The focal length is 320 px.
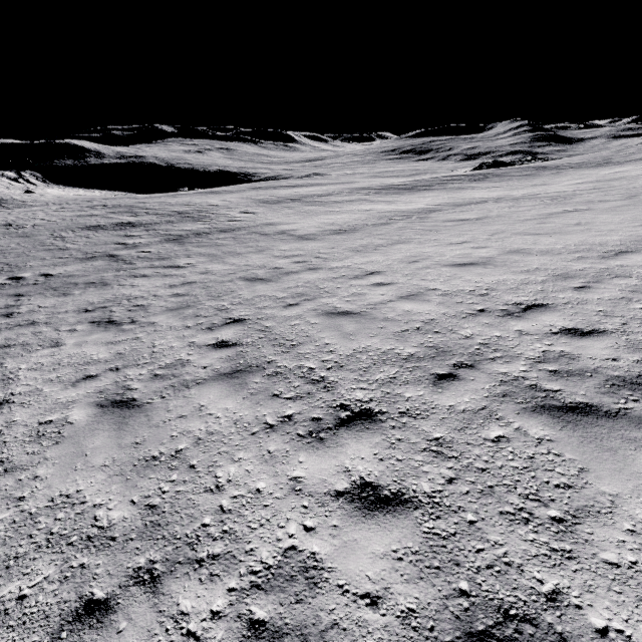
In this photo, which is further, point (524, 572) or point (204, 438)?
point (204, 438)

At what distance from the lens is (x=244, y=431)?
3900 mm

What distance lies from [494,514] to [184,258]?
1348 cm

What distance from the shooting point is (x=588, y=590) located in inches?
81.4

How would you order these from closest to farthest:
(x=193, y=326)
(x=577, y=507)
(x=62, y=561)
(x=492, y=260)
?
(x=577, y=507) → (x=62, y=561) → (x=193, y=326) → (x=492, y=260)

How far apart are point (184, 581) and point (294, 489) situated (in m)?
1.08

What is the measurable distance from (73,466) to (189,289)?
6603mm

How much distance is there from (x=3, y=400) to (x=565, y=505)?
762cm

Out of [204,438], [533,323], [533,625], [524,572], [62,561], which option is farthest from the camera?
[533,323]

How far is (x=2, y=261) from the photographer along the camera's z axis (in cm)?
1441

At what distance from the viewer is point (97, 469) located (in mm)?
3654

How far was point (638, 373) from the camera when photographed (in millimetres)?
3795

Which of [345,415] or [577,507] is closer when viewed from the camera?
[577,507]

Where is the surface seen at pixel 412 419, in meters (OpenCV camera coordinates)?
(1.05, 1.13, 3.67)

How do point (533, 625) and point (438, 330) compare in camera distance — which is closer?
point (533, 625)

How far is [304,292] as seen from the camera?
8.25 m

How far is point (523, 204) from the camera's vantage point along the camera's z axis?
17422 millimetres

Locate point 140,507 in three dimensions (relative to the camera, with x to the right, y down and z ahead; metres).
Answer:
(-1.77, 1.83, 3.16)

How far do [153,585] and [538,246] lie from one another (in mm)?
10883

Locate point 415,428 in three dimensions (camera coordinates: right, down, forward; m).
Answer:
(1.05, 1.19, 3.54)

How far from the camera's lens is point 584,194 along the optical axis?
58.7 ft

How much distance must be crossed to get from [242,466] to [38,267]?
1511 centimetres

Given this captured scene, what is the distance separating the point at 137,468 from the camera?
3594mm
